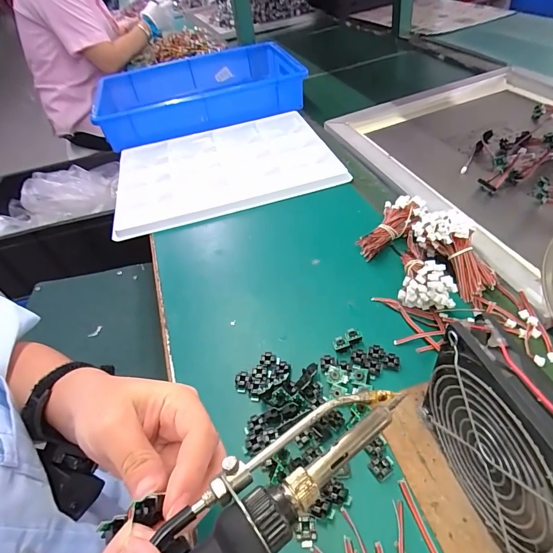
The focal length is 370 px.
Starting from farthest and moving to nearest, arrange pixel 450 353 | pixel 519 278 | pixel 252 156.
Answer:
pixel 252 156
pixel 519 278
pixel 450 353

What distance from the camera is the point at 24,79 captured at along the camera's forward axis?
1.234 meters

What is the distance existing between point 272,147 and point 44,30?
0.979m

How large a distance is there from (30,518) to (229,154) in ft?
1.962

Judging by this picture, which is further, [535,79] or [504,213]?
[535,79]

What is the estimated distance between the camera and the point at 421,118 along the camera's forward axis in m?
0.705

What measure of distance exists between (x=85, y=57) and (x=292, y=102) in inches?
33.12

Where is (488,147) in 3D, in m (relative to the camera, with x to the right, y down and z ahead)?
(0.340, -0.206, 0.596)

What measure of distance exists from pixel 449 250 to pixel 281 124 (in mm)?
473

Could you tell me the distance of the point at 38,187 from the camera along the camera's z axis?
109.5cm

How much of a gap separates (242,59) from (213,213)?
1.932 ft

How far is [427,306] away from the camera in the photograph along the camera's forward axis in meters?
0.374

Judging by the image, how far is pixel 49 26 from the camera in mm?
1125

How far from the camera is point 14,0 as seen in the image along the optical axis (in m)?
1.086

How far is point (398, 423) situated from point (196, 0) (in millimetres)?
2080

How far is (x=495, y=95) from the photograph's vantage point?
2.390 feet

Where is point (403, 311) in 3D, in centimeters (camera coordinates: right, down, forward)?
(13.1, 3.6, 38.2)

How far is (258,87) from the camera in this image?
0.744 m

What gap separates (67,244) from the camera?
40.09 inches

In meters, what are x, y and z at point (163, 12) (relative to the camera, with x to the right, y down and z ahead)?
(-0.395, -0.926, 1.304)

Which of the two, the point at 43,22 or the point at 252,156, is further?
the point at 43,22

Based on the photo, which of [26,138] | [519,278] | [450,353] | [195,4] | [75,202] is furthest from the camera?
[195,4]
